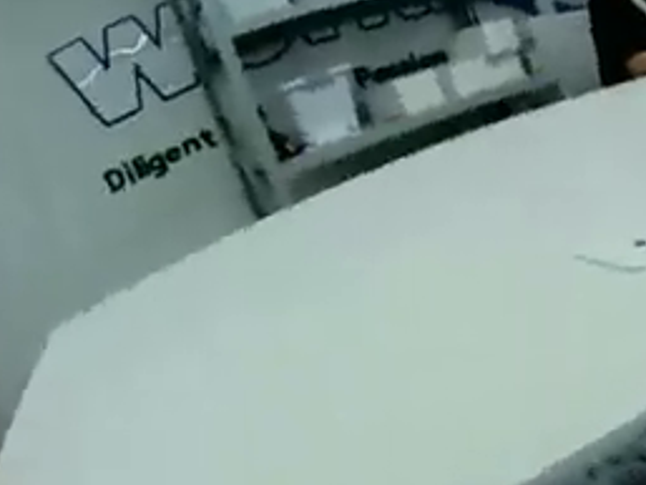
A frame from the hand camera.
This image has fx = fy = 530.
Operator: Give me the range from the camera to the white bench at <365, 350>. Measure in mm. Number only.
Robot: 308
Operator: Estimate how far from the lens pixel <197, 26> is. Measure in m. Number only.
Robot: 2.279
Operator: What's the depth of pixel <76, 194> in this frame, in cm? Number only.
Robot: 219.5
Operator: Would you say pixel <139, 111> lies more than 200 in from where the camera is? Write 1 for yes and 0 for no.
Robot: 0
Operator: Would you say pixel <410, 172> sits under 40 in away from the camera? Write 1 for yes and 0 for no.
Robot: 1
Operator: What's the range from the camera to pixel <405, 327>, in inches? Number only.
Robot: 12.4
